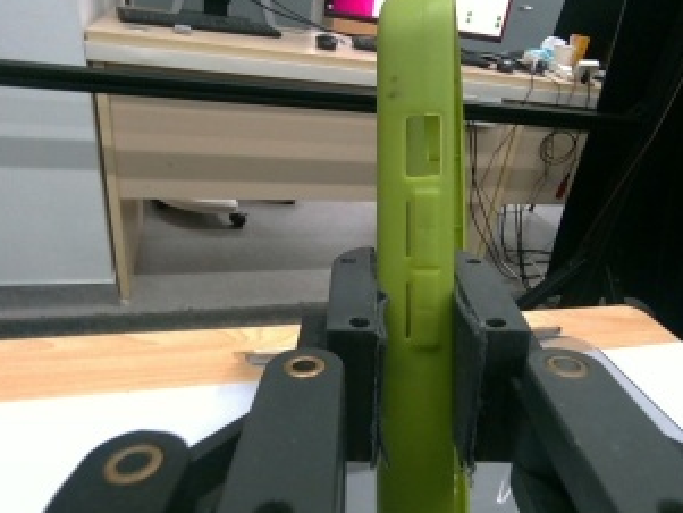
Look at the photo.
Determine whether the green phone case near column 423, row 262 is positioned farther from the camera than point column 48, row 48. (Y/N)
N
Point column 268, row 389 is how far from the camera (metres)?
Approximately 0.066 metres.
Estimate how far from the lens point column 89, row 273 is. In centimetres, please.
Depth: 143.6 centimetres.
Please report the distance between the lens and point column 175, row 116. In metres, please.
1.285 metres, roughly.
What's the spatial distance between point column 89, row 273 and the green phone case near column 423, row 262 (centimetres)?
Best guess: 153.7 centimetres.
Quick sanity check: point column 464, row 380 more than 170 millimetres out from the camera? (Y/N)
N
